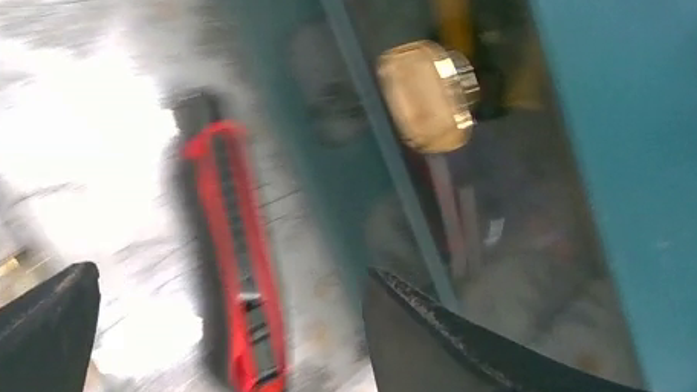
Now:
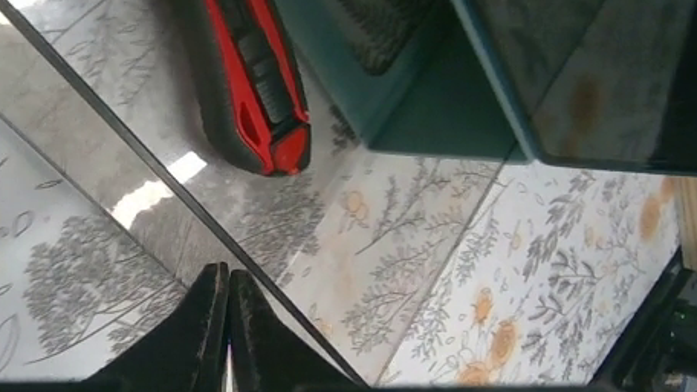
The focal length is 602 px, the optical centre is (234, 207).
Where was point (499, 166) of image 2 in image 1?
out of view
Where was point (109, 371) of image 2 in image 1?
on the gripper
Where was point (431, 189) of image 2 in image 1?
out of view
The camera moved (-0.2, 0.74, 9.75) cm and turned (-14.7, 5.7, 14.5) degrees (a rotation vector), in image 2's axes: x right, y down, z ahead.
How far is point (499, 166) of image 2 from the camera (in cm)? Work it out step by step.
Match in image 1: out of view, so can't triangulate
Depth ≈ 34.7 cm
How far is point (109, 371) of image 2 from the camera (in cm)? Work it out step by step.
Match in image 1: it moves with the camera, so can't triangulate
Depth ≈ 8.4 cm
